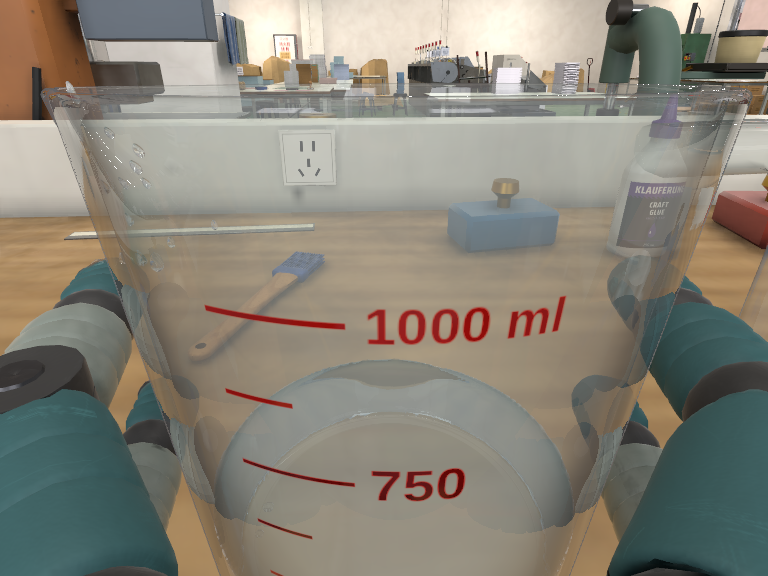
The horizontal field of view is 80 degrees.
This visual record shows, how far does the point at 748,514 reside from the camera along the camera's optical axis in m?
0.045

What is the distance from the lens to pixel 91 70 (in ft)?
2.772

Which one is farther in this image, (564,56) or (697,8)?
(564,56)

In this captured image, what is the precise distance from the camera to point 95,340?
82mm

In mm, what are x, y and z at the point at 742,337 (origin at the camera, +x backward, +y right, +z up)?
(-78, 61, -8)

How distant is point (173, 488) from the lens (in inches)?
4.11

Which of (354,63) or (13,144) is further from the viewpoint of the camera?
(354,63)

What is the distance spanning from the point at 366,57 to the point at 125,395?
641.03 inches

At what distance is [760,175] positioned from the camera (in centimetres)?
72.7

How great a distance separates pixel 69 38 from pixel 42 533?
3.050ft

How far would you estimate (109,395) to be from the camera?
0.080m

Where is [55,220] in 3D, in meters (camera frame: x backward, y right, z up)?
(-0.668, -0.478, 0.098)

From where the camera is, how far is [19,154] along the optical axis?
25.53 inches

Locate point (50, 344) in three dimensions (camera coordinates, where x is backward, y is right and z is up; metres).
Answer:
(-0.076, -0.056, -0.009)

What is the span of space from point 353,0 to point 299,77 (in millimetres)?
9634

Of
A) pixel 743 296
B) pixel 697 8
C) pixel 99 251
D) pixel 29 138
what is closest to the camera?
pixel 743 296

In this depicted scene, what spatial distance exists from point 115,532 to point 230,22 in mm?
3667

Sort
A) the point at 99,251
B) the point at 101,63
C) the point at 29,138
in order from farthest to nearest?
the point at 101,63 > the point at 29,138 > the point at 99,251

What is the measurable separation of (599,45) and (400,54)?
257.29 inches

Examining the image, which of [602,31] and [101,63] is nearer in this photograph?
[101,63]

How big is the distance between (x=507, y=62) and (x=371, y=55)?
27.677ft

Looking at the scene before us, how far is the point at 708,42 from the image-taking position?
10.512 meters

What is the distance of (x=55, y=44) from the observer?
2.280ft
